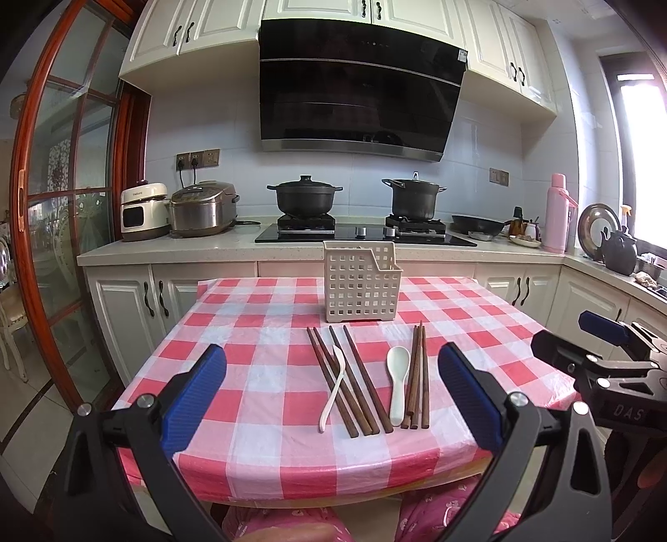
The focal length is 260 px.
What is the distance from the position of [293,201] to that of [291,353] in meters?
0.66

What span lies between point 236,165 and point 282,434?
1269 millimetres

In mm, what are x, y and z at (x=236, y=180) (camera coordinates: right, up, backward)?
(-493, 484, -1202)

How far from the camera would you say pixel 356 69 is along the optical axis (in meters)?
0.83

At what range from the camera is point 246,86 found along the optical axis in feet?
3.40

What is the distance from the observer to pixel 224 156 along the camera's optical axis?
3.776ft

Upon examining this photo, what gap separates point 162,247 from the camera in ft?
2.44

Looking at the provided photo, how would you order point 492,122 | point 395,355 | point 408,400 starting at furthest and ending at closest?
point 492,122 > point 395,355 > point 408,400

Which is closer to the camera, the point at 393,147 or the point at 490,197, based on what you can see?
the point at 393,147

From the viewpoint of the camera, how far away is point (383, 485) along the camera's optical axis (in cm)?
21.0

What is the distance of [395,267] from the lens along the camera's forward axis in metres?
0.51

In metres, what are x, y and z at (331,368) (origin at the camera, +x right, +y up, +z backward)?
(-0.002, -0.140, -0.366)

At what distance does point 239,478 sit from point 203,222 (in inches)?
35.64

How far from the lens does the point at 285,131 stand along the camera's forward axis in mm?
1036

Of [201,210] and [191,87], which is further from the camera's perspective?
[191,87]

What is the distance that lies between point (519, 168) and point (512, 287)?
102.9 cm

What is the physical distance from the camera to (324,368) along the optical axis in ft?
1.19

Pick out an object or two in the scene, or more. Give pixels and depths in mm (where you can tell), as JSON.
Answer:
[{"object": "counter", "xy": [209, 246], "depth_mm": 734}, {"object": "slim spoon", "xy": [334, 391], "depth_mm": 304}, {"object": "wood-framed glass door", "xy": [54, 209]}, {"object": "pink flask", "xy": [557, 213]}, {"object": "white lattice utensil basket", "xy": [361, 282], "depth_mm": 480}, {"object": "broad spoon", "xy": [397, 382], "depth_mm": 313}]
